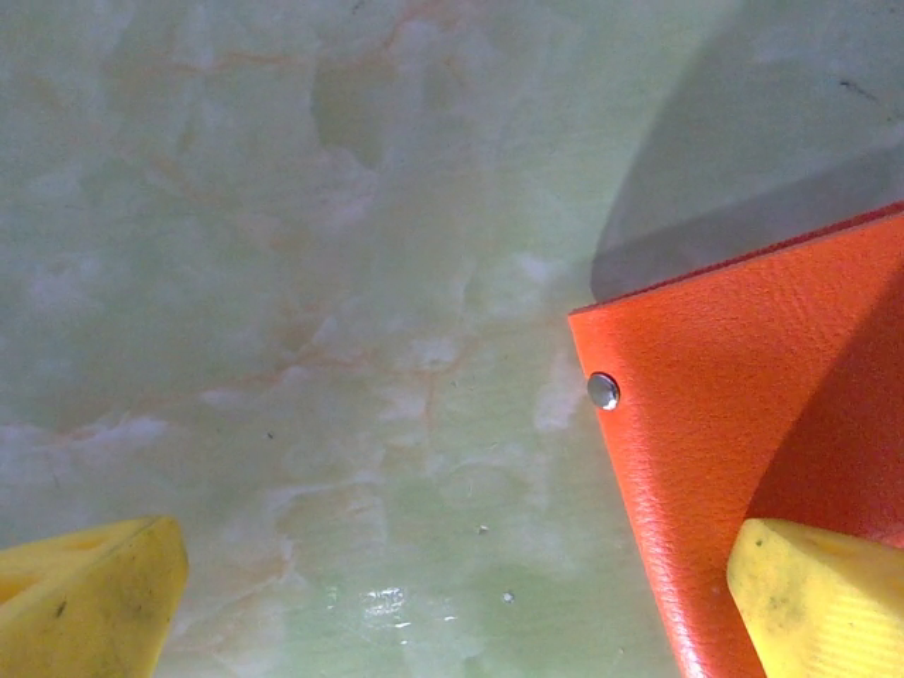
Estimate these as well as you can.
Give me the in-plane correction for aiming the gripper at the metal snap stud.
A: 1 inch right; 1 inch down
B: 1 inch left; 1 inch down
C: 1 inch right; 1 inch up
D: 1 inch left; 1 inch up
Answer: C
